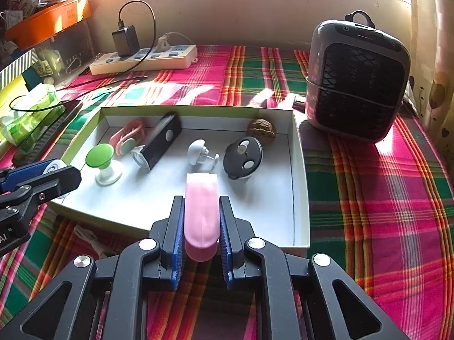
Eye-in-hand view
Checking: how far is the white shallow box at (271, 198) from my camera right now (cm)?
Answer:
18.4 cm from the camera.
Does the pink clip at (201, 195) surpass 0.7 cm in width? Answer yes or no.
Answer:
yes
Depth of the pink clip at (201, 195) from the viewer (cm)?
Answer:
About 11.1 cm.
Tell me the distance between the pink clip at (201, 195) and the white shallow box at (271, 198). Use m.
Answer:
~0.100 m
